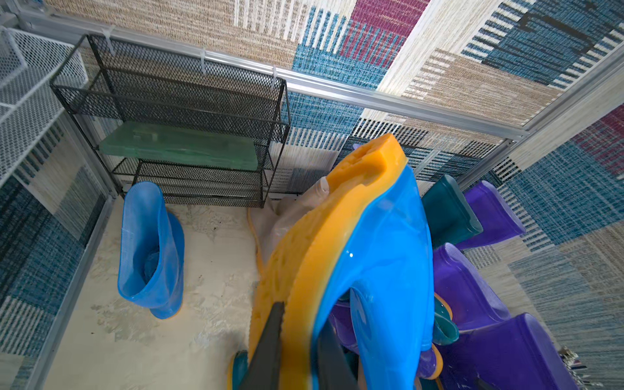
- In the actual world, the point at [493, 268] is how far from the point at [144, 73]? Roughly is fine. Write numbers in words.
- one hundred fourteen centimetres
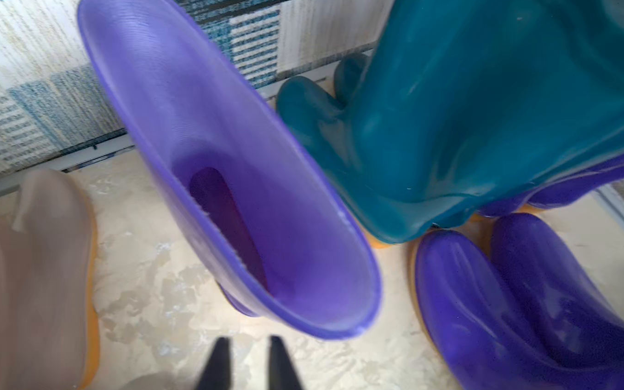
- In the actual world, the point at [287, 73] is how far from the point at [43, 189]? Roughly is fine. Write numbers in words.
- thirty-seven centimetres
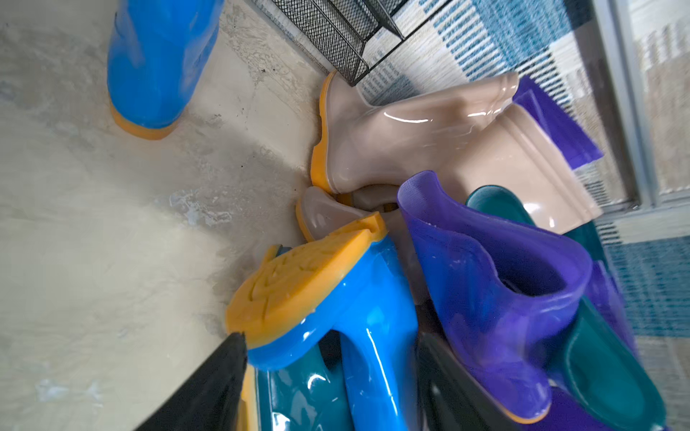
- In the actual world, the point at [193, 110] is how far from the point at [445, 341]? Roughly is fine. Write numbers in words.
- forty-one centimetres
